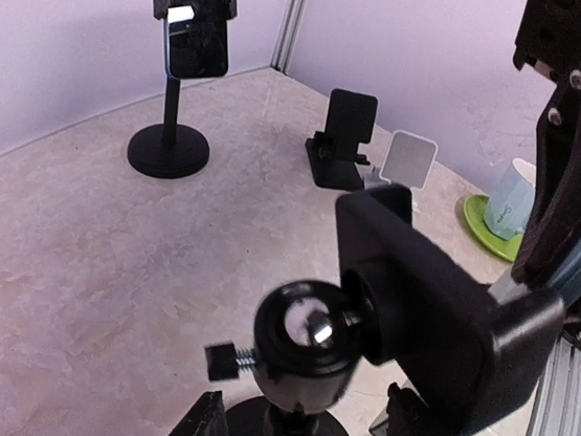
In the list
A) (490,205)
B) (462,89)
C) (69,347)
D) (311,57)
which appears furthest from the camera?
(311,57)

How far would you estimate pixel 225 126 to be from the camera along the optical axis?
0.565 m

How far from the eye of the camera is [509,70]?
563 mm

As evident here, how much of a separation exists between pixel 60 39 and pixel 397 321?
546mm

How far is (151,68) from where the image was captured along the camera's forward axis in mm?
571

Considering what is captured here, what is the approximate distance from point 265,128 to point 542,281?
0.552m

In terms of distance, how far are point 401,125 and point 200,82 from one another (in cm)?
42.2

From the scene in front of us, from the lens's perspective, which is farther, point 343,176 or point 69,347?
point 343,176

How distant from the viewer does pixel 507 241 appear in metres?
0.514

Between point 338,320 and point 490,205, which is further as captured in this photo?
point 490,205

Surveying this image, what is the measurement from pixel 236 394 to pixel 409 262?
0.824 ft

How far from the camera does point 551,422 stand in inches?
11.66

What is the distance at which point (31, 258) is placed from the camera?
12.27 inches

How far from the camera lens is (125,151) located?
0.465 meters

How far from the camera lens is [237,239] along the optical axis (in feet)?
1.314

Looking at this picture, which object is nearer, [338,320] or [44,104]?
[338,320]

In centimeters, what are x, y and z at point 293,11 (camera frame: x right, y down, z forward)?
(0.4, -47.2, 75.7)

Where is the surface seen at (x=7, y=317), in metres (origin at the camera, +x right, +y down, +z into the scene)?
(-0.258, 0.088, 0.260)

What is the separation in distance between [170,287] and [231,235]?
96 mm

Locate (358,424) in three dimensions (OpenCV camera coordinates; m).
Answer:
(0.056, 0.174, 0.275)

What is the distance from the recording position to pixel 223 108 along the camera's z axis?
604 mm

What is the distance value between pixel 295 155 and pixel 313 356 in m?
0.485

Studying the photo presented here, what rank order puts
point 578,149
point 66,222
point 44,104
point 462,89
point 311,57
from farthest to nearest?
point 311,57
point 462,89
point 44,104
point 66,222
point 578,149
